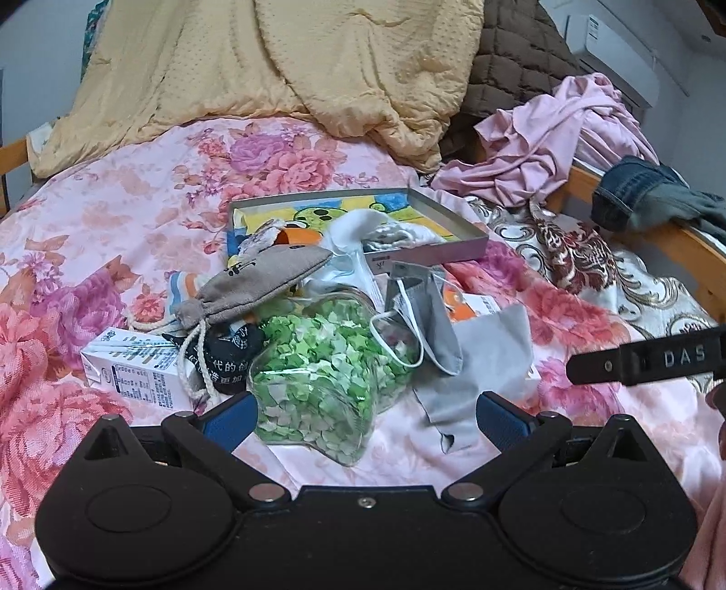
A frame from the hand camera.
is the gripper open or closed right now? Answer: Open, jaws apart
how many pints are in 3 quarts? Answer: 6 pints
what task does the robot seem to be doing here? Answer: It looks like it's picking up or sorting the items piled on the bed.
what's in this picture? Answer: A robot gripper faces a floral-covered bed with a pile of small items on it, including a bag of green pieces, a drawstring pouch, face masks and an open box, with bedding and clothes behind.
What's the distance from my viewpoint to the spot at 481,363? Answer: The camera is 10.6 in from the spot at 481,363.
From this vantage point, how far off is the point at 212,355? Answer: 9.2 in from the camera.
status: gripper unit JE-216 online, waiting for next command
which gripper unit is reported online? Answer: Gripper unit JE-216 is reported online.
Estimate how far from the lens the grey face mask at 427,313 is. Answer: Somewhere near 11.0 in.
